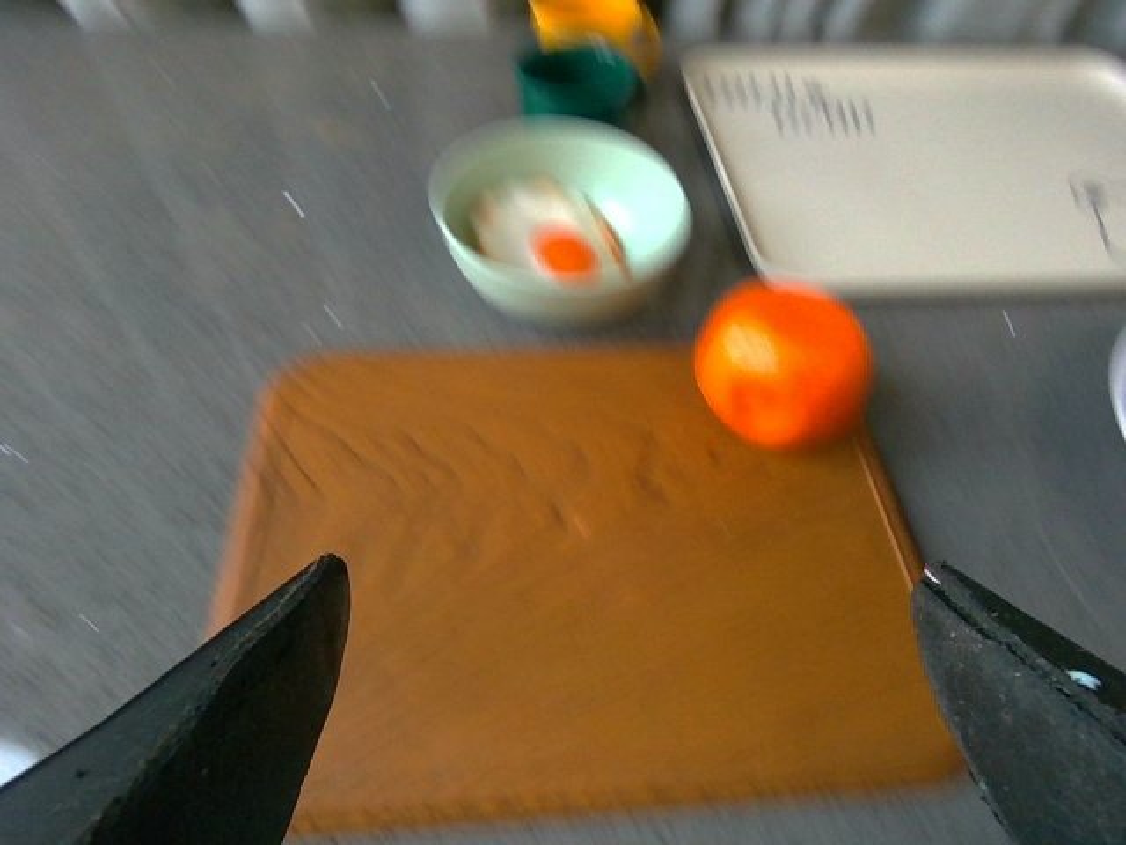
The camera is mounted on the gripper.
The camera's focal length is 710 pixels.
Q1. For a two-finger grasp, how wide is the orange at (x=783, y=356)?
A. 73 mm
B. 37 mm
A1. A. 73 mm

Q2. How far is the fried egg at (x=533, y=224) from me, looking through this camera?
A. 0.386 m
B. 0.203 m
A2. A. 0.386 m

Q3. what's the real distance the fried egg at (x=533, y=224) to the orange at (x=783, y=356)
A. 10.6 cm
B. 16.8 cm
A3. B. 16.8 cm

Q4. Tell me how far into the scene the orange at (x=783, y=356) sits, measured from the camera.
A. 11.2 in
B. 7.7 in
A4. A. 11.2 in

